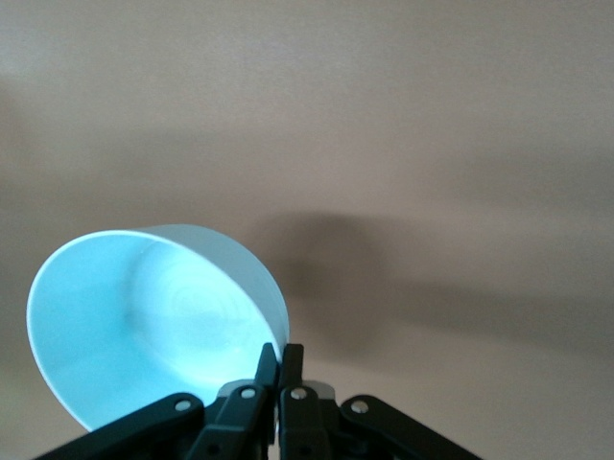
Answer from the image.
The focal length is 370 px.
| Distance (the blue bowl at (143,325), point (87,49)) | 8 in |
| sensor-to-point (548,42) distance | 7 in |
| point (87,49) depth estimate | 11 in |
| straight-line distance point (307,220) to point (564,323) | 7 in |
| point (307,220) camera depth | 10 in |
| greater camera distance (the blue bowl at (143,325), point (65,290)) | the blue bowl at (143,325) |
